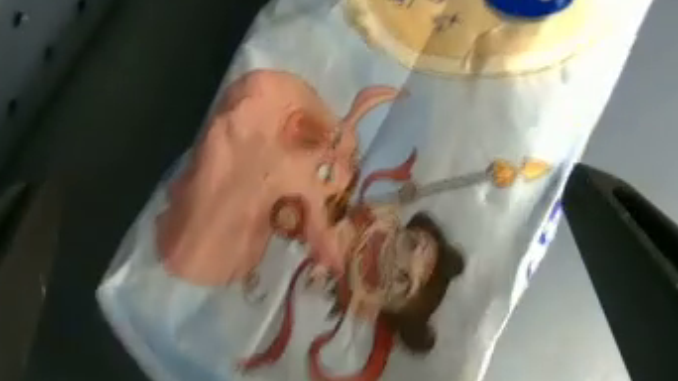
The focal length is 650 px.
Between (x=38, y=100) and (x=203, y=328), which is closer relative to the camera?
(x=203, y=328)

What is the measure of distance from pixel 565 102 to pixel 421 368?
0.187 feet

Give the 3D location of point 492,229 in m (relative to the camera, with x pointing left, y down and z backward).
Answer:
(-0.027, 0.007, -0.121)

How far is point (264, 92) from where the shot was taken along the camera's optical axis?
0.13 metres

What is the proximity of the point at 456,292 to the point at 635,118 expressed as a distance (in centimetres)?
13.4

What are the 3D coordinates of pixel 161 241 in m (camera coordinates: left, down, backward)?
(0.035, 0.010, -0.124)

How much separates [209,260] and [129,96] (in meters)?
0.15

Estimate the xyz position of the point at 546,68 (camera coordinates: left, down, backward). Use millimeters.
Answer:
(-39, -23, -130)

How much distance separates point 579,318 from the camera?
0.680ft

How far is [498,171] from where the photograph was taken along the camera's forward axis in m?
0.12

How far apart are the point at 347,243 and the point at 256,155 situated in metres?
0.03

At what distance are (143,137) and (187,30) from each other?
49 millimetres

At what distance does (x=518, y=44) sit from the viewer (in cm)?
13.1

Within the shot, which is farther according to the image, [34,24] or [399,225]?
[34,24]

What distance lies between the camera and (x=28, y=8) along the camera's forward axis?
0.22m

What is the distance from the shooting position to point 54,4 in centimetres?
22.8

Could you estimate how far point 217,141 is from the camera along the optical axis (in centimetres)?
12.9

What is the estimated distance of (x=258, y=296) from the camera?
11.9cm

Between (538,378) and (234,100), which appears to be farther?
(538,378)

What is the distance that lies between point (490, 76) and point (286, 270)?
2.13 inches

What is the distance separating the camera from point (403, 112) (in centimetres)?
12.9
